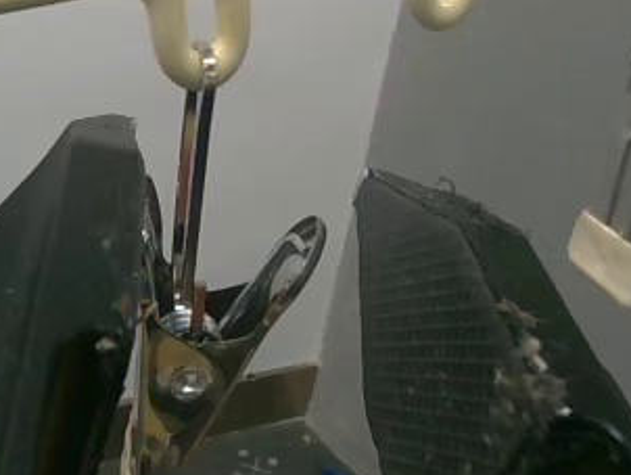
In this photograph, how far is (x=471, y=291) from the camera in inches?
3.06

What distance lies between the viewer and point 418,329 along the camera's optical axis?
0.085 meters

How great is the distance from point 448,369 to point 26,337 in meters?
0.038

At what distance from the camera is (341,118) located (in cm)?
87.8

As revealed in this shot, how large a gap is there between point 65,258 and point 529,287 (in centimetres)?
4.1

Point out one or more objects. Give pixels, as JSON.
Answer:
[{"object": "clip", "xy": [193, 344]}]

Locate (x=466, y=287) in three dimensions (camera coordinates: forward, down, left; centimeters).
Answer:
(7.9, 0.4, -1.3)

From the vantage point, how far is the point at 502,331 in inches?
2.86

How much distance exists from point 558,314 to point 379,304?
24 millimetres

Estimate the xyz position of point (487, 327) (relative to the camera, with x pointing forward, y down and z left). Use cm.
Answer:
(7.4, 0.7, -1.4)

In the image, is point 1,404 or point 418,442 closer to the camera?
point 1,404

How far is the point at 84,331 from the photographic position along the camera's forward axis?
0.063 metres

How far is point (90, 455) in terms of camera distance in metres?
0.068

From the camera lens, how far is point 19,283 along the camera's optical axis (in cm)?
6.5

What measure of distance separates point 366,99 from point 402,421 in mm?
817

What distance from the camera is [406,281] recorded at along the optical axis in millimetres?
89
